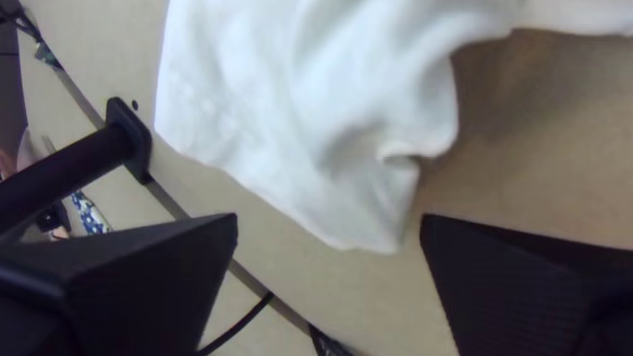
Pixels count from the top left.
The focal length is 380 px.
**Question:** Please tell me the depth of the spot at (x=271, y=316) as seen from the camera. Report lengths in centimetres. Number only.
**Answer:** 25.0

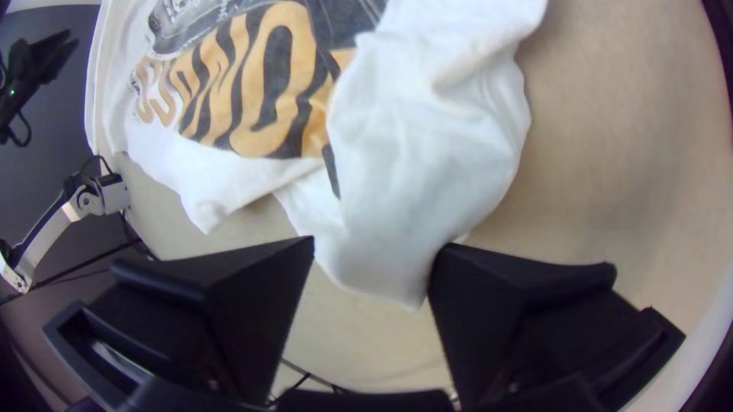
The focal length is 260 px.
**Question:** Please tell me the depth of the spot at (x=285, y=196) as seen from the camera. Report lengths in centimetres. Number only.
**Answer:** 15.8

